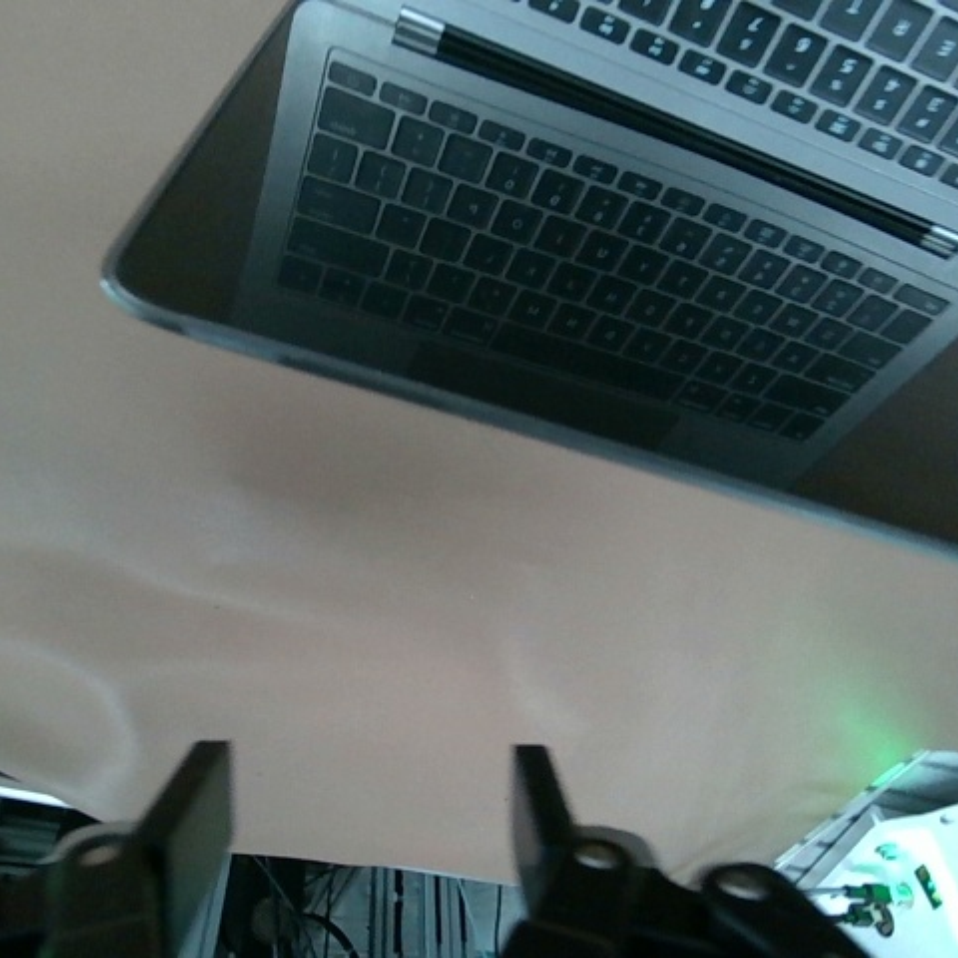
Measured horizontally, which side edge of the photo is a shorter distance from the laptop: right or left? right
If only the left half of the picture were blacked out, would the laptop be mostly blacked out too? no
